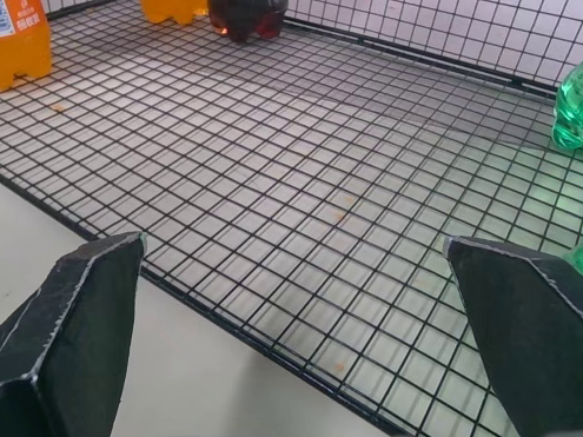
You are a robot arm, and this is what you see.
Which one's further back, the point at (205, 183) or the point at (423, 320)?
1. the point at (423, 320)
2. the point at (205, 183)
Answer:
2
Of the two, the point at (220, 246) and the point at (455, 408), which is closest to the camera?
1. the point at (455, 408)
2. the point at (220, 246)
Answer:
1
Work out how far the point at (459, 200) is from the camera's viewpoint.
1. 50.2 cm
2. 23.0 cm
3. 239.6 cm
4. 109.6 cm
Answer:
2
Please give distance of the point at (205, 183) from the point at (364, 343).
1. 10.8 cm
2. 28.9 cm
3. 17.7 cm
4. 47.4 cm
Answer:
1
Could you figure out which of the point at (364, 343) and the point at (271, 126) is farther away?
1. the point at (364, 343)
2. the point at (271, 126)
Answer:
2
